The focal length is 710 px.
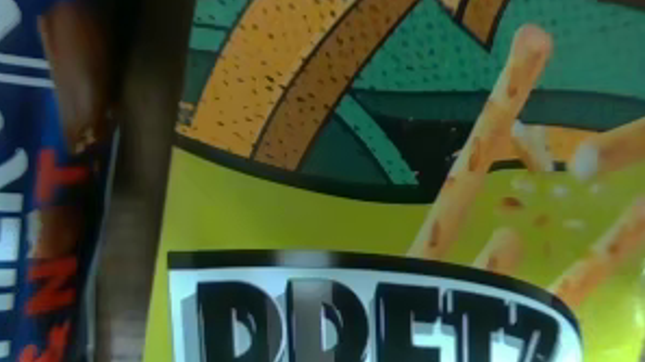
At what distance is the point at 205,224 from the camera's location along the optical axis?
107mm

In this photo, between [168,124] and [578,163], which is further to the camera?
[168,124]

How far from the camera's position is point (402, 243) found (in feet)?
0.34

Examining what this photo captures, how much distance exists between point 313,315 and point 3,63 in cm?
5.6

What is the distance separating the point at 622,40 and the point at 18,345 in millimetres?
101

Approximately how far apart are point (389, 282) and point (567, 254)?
0.03 metres

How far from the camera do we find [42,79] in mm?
106

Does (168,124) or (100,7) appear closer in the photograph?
(100,7)

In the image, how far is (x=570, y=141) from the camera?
9.9cm

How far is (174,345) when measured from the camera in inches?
4.33

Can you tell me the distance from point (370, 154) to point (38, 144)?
4.7cm

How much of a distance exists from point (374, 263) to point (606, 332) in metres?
0.04

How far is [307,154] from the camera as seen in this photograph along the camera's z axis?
0.340 ft

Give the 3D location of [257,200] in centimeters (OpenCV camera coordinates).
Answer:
(-0.9, 0.3, 10.5)

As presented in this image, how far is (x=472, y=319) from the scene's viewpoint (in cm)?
10.4

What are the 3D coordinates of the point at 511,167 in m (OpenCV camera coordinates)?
(0.028, -0.002, 0.101)

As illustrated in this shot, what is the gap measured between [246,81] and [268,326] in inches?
1.43

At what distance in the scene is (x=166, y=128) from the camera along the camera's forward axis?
13.2 cm

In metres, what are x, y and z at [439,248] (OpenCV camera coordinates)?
(0.018, 0.010, 0.103)

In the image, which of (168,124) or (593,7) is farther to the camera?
(168,124)

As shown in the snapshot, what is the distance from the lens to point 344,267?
0.10 meters
